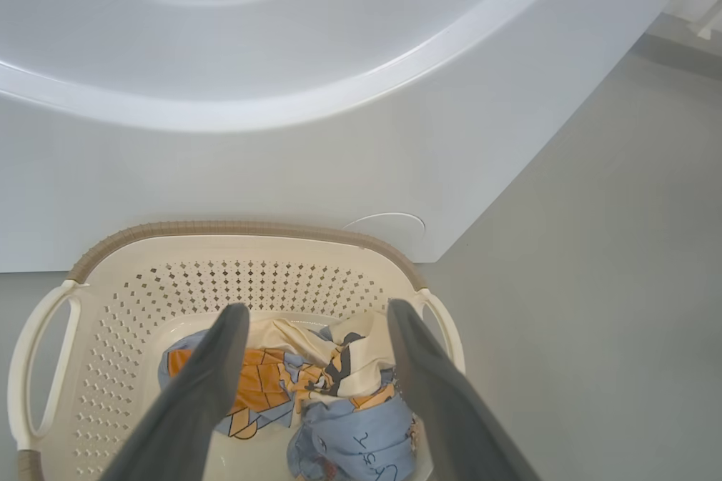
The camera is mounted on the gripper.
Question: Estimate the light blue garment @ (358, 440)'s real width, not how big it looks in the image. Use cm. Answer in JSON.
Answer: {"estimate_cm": 5.5}

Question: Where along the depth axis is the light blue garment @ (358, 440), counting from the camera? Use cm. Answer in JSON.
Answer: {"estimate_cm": 24.5}

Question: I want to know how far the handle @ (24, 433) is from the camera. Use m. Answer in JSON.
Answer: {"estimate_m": 0.188}

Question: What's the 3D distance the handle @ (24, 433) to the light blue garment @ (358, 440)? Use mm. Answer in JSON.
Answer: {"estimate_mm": 202}

